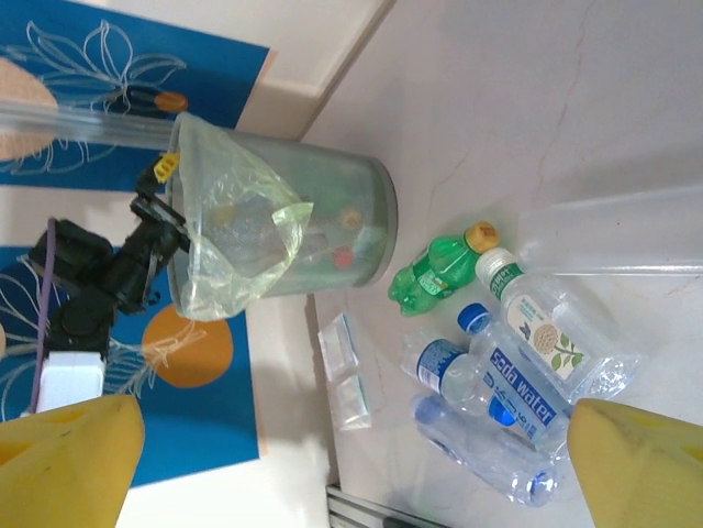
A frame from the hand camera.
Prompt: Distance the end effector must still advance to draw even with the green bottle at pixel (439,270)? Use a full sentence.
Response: The axial distance from the jaws to the green bottle at pixel (439,270) is 337 millimetres.

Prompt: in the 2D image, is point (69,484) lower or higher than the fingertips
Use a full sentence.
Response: Point (69,484) is lower in the 2D image.

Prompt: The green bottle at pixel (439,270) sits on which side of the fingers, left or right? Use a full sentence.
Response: Relative to the end effector, the green bottle at pixel (439,270) falls on the right.

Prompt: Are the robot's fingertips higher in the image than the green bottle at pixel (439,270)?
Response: No.

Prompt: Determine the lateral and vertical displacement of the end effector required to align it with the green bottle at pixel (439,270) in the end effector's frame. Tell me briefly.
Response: Shift 91 millimetres to the right and 139 millimetres down.

